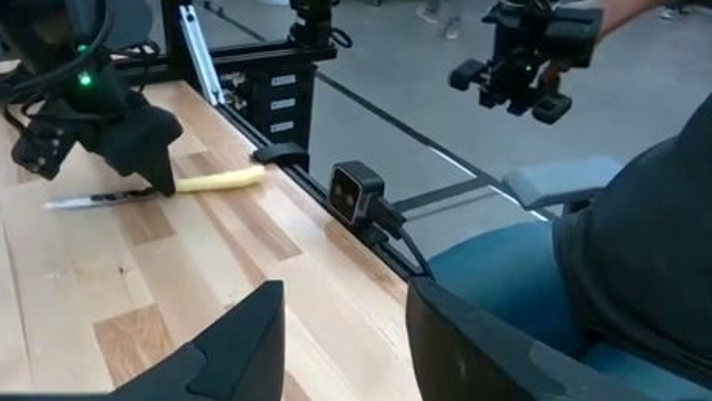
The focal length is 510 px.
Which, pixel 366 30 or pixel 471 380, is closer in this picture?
pixel 471 380

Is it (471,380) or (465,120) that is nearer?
(471,380)

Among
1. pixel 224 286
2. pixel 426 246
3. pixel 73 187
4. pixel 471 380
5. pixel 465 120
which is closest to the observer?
pixel 471 380

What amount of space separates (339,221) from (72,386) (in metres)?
0.27

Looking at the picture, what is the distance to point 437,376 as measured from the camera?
90 millimetres

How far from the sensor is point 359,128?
2.71 meters

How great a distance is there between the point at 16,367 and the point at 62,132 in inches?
7.80

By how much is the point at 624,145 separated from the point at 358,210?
2779 millimetres

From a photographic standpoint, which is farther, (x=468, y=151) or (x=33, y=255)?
(x=468, y=151)

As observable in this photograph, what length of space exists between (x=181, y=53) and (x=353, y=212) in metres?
0.44

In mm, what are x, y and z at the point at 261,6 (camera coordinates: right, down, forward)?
(-796, -1623, 4208)

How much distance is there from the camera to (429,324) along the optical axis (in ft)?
0.30

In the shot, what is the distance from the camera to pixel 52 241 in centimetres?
41.1

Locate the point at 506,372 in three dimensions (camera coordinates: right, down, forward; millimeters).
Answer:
(20, 23, 68)

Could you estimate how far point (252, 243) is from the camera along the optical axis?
44.4 cm

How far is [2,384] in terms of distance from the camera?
292mm

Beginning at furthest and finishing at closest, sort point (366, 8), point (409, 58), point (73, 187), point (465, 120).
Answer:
point (366, 8) → point (409, 58) → point (465, 120) → point (73, 187)

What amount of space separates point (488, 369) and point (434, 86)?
3369 mm

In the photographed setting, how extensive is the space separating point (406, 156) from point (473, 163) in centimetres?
31.7

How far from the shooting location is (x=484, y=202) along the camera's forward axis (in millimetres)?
2226

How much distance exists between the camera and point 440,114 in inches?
115.69

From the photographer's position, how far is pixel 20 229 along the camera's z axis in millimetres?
420

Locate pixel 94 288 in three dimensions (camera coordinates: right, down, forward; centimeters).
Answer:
(-20.5, 6.9, 37.2)
